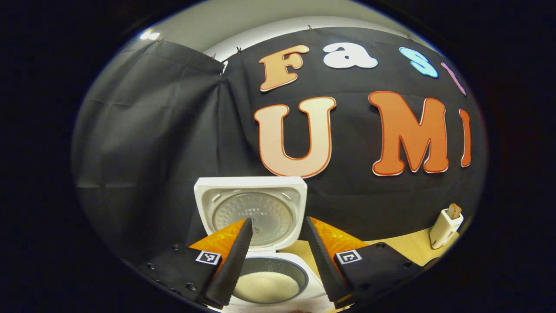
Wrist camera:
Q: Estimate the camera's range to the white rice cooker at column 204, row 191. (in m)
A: 0.245 m.
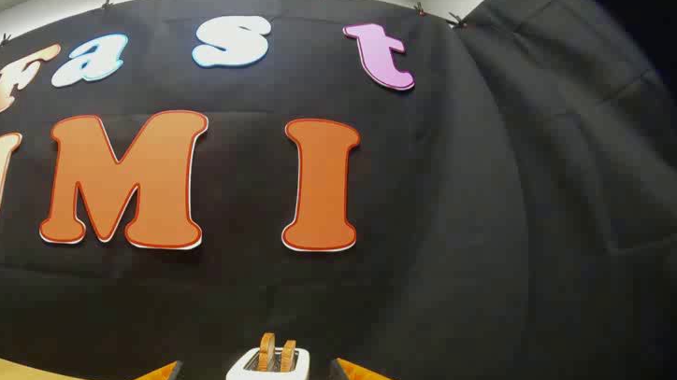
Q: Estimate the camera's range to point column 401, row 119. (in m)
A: 0.749 m.
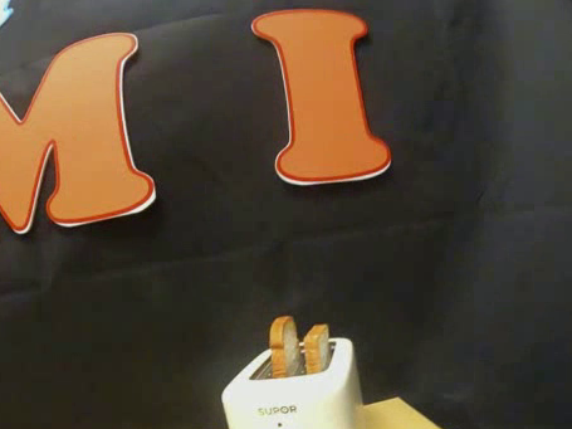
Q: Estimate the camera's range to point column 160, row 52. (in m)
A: 0.519 m.
